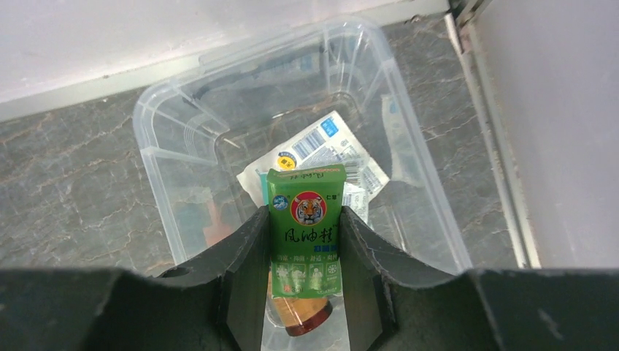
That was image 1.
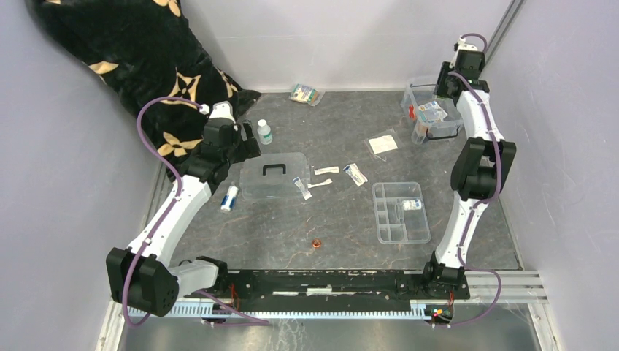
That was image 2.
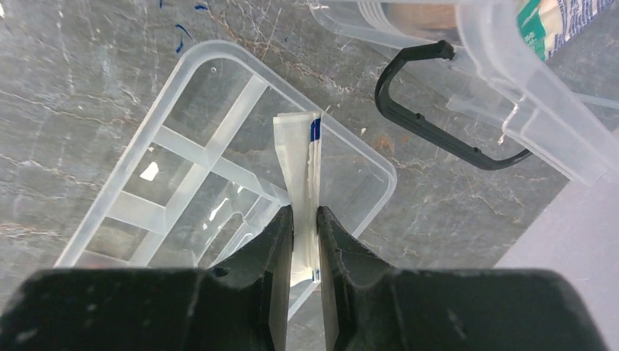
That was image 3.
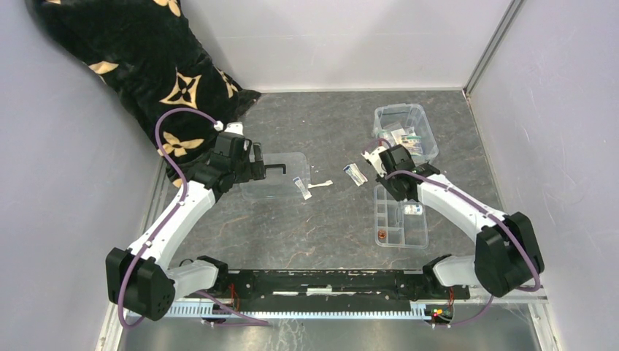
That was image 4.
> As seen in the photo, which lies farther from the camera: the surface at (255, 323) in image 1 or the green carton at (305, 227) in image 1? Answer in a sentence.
It's the green carton at (305, 227) in image 1.
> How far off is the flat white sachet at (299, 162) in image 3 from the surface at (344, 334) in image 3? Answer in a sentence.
It's about 8.6 cm.
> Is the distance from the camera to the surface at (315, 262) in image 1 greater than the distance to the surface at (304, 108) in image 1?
no
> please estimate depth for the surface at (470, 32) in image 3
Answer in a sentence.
It's 7.3 cm away.
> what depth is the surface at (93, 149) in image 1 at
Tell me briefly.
32.6 cm, roughly.
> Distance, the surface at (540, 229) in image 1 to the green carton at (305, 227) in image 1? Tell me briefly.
About 29.2 cm, straight-line.
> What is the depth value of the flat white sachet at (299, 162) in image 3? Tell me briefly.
13.7 cm from the camera.
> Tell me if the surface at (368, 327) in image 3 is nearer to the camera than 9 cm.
yes
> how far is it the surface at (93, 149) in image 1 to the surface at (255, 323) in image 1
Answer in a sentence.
They're about 31.9 cm apart.
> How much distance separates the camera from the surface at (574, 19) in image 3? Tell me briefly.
16.7 cm, roughly.
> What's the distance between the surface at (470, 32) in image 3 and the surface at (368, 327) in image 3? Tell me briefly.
roughly 6.9 cm
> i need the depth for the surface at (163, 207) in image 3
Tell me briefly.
19.1 cm from the camera.
